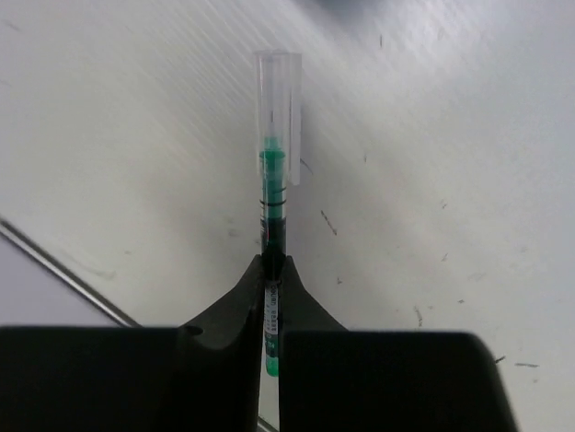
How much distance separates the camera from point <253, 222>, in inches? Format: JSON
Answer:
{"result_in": 7.6}
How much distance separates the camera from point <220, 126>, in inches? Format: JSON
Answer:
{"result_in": 6.8}
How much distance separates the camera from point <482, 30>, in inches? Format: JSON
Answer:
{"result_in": 5.7}
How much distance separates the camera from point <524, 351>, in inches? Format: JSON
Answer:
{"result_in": 8.2}
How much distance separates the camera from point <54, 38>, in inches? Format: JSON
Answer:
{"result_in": 6.5}
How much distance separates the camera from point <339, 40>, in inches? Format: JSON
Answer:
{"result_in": 6.0}
